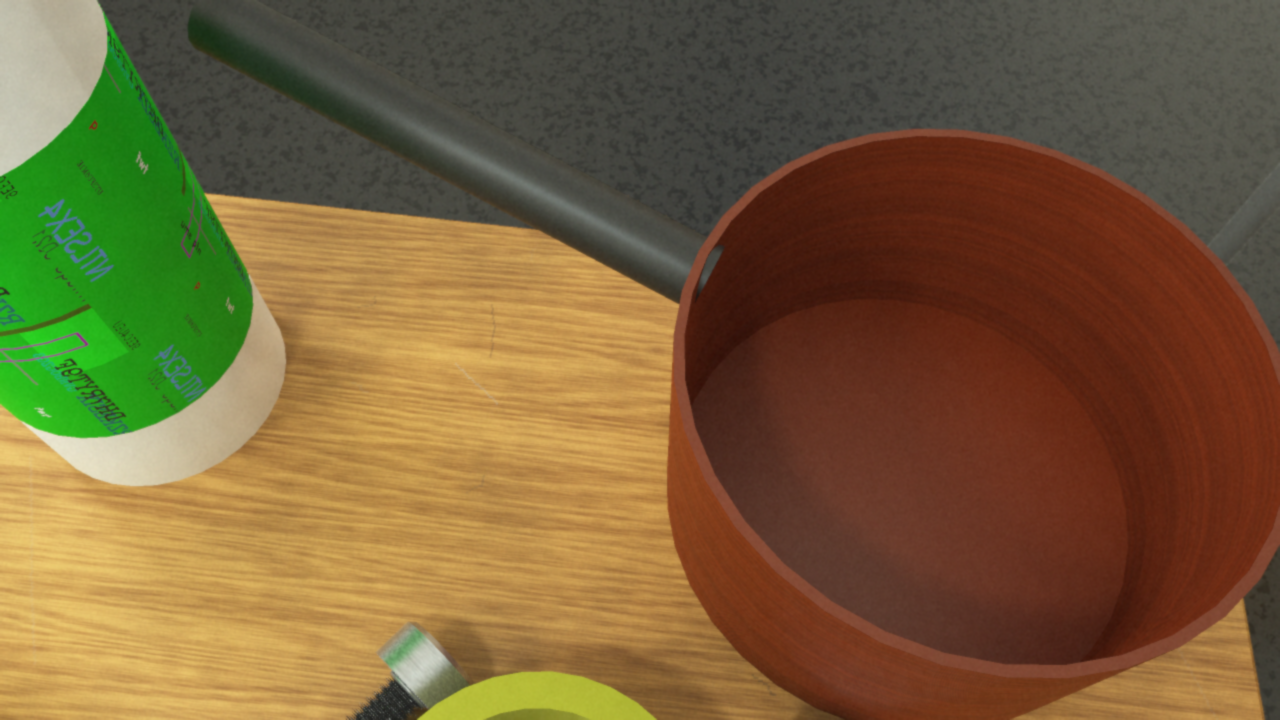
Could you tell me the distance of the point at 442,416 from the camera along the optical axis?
37.3 centimetres

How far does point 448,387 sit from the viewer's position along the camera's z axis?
379 millimetres

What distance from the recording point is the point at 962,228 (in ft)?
1.165

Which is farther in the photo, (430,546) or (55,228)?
(430,546)

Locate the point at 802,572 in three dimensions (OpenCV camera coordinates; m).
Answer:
(0.055, 0.072, 0.343)

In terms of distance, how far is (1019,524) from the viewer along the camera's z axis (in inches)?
13.89

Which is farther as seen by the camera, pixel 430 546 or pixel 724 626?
pixel 430 546

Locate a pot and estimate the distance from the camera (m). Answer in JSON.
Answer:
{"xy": [904, 394], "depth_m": 0.377}

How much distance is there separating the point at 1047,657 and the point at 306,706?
9.43 inches

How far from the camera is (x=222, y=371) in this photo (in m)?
0.333

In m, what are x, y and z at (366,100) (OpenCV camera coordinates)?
(-0.080, -0.076, 0.298)

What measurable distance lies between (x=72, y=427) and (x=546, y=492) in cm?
15.2

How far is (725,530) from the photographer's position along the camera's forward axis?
265 millimetres

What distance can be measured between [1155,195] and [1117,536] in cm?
116.6

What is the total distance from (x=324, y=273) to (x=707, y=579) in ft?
0.654

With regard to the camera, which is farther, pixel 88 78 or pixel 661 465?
pixel 661 465

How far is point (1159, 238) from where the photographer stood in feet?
1.019

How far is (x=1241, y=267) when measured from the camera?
1300mm
